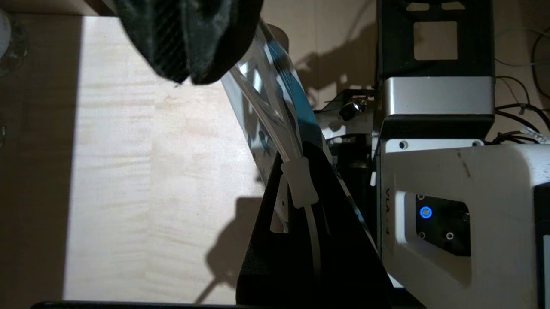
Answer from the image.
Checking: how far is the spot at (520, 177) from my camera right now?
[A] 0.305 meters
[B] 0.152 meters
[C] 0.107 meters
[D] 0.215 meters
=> [B] 0.152 meters
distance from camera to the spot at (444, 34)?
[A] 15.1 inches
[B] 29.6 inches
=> [A] 15.1 inches
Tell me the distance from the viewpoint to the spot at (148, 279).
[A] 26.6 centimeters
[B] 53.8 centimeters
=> [A] 26.6 centimeters
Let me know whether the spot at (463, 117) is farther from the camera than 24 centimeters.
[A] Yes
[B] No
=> [A] Yes
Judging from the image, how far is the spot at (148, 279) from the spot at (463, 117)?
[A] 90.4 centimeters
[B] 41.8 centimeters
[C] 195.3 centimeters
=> [B] 41.8 centimeters
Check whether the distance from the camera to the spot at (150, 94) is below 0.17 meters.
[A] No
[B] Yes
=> [A] No
